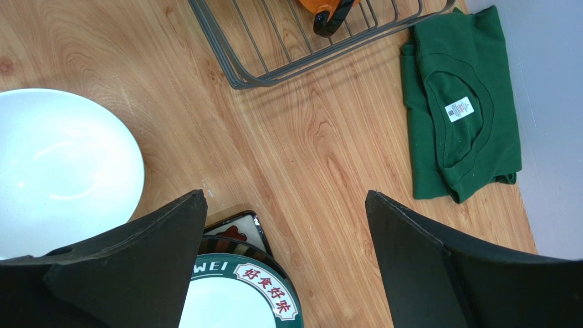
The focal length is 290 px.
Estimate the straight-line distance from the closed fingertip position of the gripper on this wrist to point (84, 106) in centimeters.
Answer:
17.0

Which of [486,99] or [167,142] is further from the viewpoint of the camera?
[486,99]

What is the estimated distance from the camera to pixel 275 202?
13.33 inches

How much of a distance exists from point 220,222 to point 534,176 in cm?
54.3

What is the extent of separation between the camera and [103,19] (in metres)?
0.265

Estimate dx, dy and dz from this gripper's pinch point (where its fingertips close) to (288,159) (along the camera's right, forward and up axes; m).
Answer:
(0.002, 0.195, 0.021)

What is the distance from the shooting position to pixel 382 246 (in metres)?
0.123

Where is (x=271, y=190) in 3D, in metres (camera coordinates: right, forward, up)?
(-0.018, 0.336, -0.032)

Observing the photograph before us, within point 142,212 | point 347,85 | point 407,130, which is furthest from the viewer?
point 407,130

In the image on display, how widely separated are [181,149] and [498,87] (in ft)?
1.547

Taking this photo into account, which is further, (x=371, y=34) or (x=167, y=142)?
(x=371, y=34)

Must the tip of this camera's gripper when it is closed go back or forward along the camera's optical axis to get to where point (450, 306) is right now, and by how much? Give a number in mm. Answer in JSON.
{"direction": "back", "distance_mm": 78}

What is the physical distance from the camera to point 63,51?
25.3 centimetres

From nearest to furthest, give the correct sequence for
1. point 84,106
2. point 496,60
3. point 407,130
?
point 84,106
point 407,130
point 496,60

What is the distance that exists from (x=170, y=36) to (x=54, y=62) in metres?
0.100

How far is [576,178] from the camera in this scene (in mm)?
460

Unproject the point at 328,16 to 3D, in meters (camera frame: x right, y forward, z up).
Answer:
(0.042, 0.305, 0.153)

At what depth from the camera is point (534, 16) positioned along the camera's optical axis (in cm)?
40.9

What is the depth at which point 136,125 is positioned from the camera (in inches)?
10.93

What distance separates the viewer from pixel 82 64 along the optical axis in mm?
259

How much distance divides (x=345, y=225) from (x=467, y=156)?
22.2cm

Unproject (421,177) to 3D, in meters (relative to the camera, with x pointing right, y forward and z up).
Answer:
(0.191, 0.417, -0.021)

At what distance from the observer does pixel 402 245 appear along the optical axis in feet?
0.333

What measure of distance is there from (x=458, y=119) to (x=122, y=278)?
0.467 meters

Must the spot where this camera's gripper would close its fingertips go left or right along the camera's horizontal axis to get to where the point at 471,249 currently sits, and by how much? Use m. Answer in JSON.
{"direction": "right", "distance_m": 0.046}

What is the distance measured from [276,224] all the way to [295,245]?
0.120 ft
